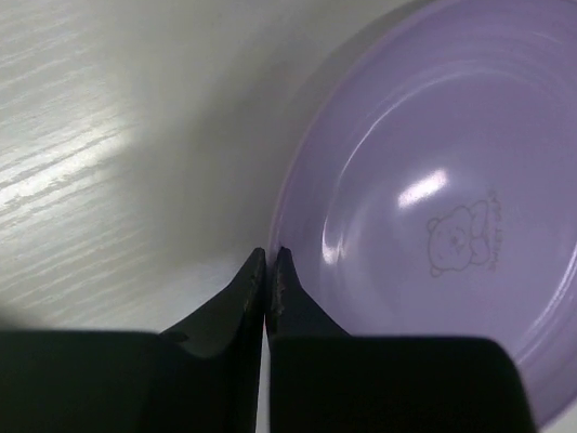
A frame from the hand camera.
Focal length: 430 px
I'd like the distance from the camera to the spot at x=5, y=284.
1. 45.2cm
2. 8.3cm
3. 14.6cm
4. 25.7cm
3
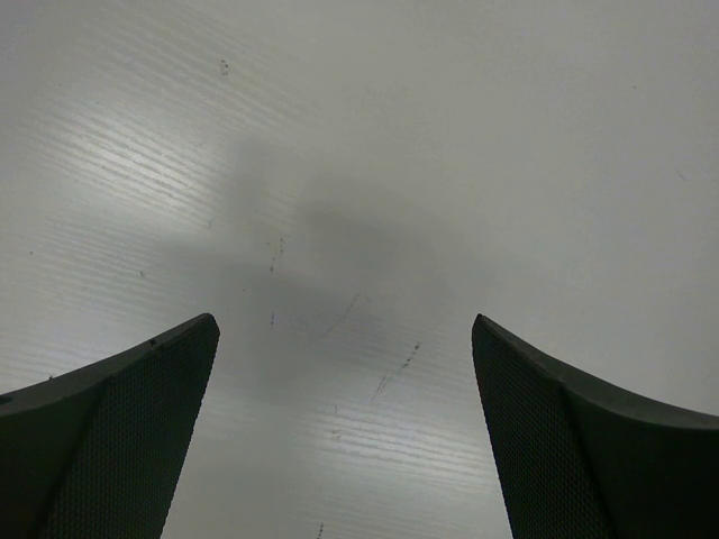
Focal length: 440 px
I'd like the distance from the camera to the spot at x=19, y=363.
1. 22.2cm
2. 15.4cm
1
